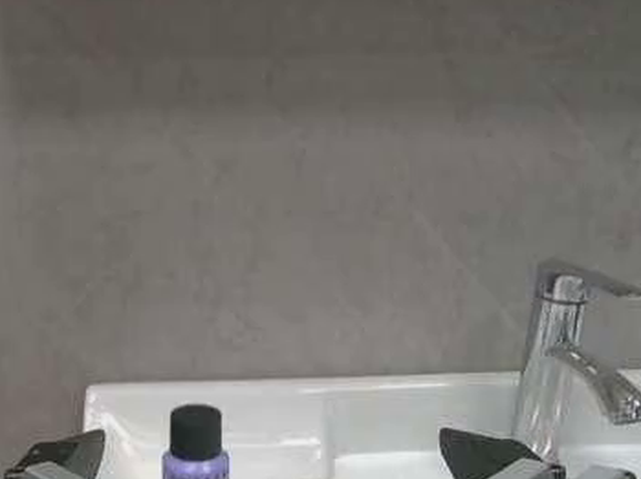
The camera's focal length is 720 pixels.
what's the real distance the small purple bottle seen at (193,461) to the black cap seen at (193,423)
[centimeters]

About 2.5 cm.

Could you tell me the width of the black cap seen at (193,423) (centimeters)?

About 3.2 cm.

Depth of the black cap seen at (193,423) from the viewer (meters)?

About 0.462 m.

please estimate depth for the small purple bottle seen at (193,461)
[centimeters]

About 46.2 cm.

